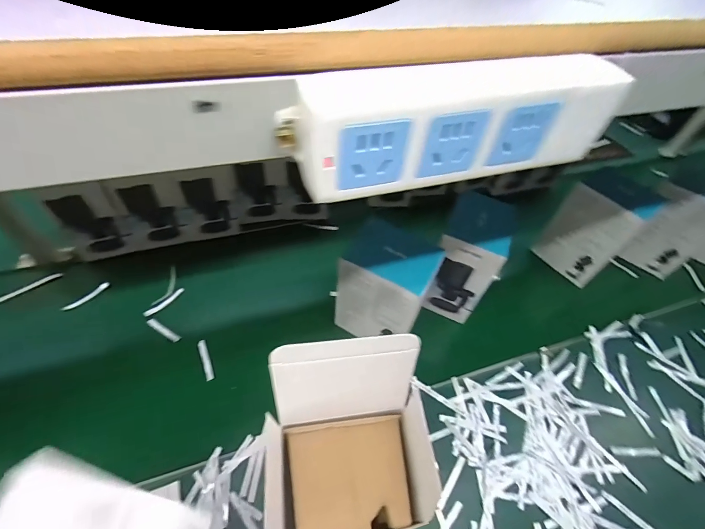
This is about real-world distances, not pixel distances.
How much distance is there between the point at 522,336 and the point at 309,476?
76.8 cm

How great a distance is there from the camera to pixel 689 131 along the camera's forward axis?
1.183 m

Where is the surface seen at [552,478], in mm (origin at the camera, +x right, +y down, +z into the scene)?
(336, 358, 585)

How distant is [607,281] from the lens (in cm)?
89.0

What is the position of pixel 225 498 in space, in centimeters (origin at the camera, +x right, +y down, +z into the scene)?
(-19.7, 36.1, 54.0)

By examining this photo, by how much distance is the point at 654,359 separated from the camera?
0.734 metres

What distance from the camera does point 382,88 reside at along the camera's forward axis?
0.154m

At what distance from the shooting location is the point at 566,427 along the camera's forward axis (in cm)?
64.3

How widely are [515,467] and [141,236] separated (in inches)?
34.75

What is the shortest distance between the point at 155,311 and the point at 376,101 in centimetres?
73.3

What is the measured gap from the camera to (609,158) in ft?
4.127

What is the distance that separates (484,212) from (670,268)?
0.590m

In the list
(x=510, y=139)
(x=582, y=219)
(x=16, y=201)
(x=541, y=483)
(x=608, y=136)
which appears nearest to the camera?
(x=510, y=139)

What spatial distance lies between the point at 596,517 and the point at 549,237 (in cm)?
58.2

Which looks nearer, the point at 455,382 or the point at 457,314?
the point at 455,382

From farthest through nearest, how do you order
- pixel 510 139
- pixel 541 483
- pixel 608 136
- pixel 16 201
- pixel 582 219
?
pixel 608 136 > pixel 582 219 > pixel 16 201 > pixel 541 483 > pixel 510 139

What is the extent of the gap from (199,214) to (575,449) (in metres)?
0.882

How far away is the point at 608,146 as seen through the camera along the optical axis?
1.269 m

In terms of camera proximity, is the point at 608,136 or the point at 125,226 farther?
the point at 608,136

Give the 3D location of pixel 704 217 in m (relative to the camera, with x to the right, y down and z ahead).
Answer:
(0.751, -0.100, 0.746)

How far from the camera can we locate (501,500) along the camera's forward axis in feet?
1.839

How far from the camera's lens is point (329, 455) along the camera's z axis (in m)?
0.398
